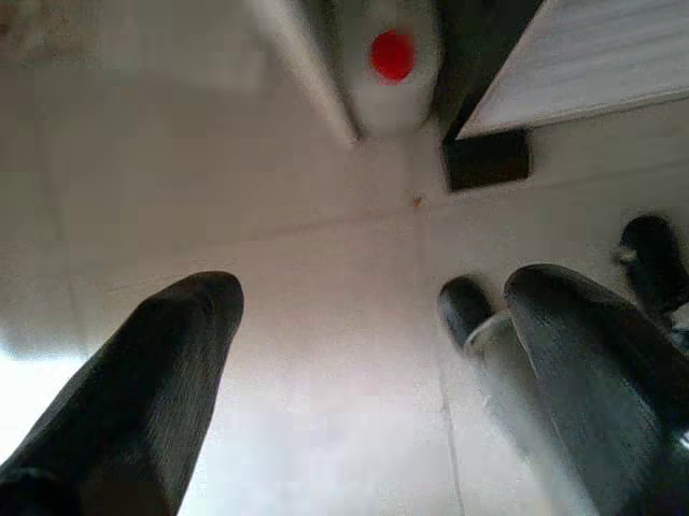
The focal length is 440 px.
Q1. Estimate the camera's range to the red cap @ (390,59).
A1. 38.4 centimeters

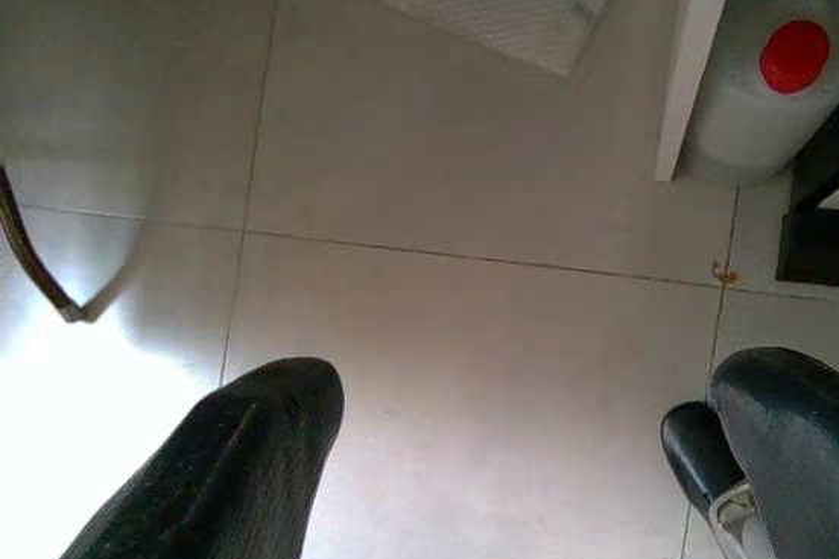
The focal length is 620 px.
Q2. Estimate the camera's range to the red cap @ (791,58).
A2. 40.3 centimeters

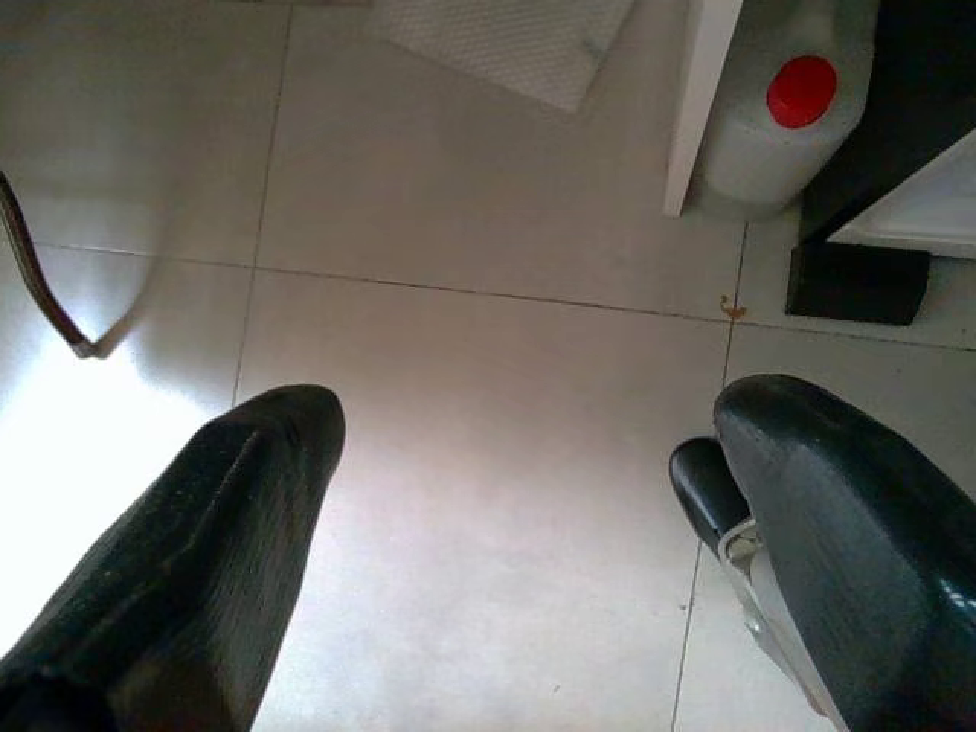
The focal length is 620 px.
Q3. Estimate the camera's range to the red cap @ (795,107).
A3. 41.4 centimeters

